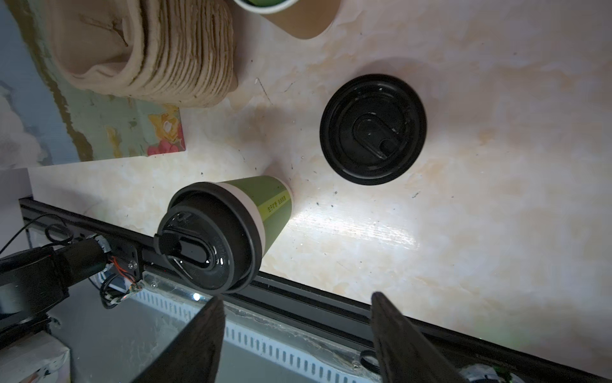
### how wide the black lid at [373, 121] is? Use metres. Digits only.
0.090

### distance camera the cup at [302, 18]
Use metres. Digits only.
0.174

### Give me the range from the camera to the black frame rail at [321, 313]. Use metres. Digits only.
0.283

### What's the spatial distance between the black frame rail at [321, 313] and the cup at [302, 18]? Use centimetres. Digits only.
30.6

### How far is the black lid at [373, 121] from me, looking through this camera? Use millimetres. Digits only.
207

